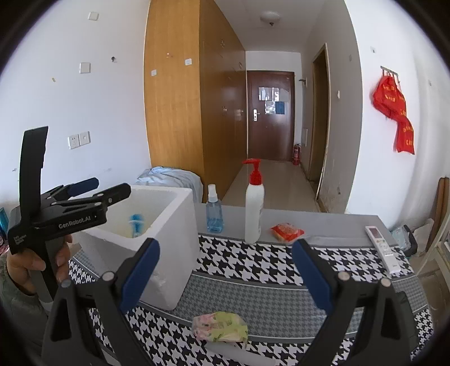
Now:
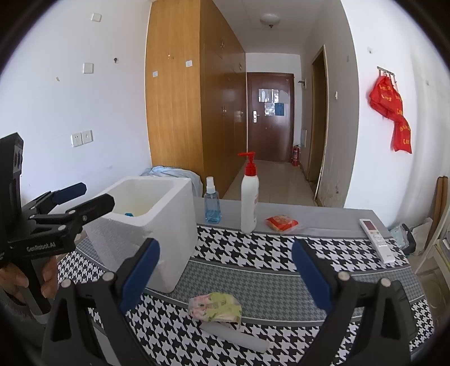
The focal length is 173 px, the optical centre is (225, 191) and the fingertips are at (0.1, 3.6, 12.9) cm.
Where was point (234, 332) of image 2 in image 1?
[240, 351]
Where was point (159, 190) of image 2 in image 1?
[160, 201]
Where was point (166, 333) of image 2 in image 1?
[169, 352]
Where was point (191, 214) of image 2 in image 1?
[193, 226]
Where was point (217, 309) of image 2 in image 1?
[222, 329]
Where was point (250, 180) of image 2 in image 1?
[255, 189]
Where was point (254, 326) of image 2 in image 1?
[260, 344]
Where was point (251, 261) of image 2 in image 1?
[255, 275]
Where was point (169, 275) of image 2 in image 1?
[171, 292]
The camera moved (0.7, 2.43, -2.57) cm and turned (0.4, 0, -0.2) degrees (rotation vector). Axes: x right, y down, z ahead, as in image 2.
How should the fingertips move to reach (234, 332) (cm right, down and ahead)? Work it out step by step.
Match in image 1: (240, 351)
Lens distortion: too large to triangulate
Depth by eye ≈ 19.2 cm
Right of the camera ≈ 1.3 cm
Down from the camera ≈ 20.8 cm
From the fingertips = (right, down, depth) − fingertips = (1.3, 20.8, 19.2) − (0.1, 3.6, 12.9) = (1.2, 17.2, 6.3) cm
Would the fingertips close on that exact spot? no
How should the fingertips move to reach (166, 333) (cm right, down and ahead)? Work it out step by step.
Match in image 1: (169, 352)
Lens distortion: too large to triangulate
Depth by eye ≈ 19.1 cm
Right of the camera ≈ -9.3 cm
Down from the camera ≈ 22.3 cm
From the fingertips = (right, down, depth) − fingertips = (-9.3, 22.3, 19.1) − (0.1, 3.6, 12.9) = (-9.4, 18.7, 6.2) cm
Would the fingertips close on that exact spot? no
